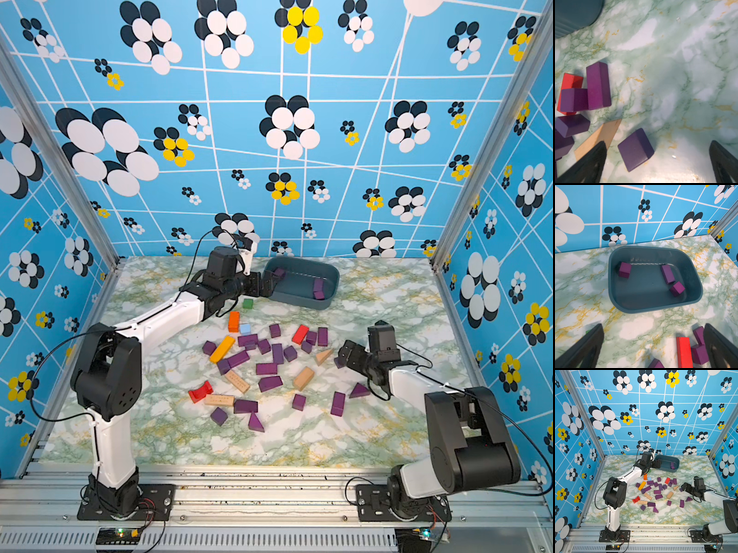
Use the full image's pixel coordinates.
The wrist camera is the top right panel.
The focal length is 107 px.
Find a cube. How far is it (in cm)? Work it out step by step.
Location: (636, 149)
Opposite edges: (622, 158), (649, 140)
Apparent span = √((649 - 622)² + (158 - 140)²) = 32 px
Actual span ≈ 3.4 cm
Distance from the camera = focal length · actual span / apparent span = 107 · 3.4 / 32 = 11.4 cm
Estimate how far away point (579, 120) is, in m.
0.15
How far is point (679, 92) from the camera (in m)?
0.12
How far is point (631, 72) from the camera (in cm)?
14.2
